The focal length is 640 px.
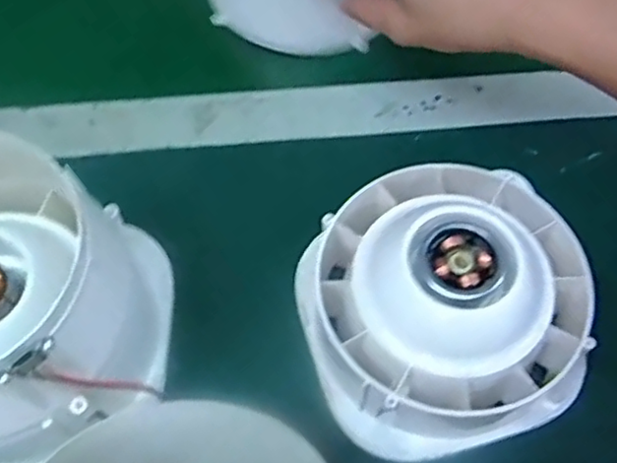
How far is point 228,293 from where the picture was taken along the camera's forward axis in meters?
0.380

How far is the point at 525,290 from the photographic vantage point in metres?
0.282

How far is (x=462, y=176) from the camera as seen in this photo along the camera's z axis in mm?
329

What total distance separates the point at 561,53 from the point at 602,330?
16.2 cm

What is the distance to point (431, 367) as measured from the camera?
0.275m

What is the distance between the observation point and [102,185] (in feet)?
1.239

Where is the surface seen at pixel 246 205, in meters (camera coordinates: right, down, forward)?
(-0.037, -0.015, 0.391)

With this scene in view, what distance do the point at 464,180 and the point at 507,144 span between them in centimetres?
8.3

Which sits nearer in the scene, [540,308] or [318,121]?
[540,308]

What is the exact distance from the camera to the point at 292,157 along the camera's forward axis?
0.395m

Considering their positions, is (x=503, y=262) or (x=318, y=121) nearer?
(x=503, y=262)

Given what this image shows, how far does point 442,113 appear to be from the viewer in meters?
0.408

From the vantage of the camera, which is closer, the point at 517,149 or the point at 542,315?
the point at 542,315

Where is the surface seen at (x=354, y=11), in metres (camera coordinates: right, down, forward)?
(0.027, -0.125, 0.384)

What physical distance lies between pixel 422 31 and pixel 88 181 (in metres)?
0.202

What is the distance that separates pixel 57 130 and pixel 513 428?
0.311 m

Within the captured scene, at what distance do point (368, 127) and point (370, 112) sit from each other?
0.037 feet

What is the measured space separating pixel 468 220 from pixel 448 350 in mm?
60

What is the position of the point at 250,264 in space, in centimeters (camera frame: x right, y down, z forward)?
(-3.4, 2.0, 38.7)

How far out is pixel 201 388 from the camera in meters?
0.353

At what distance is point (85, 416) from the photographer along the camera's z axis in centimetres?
28.8
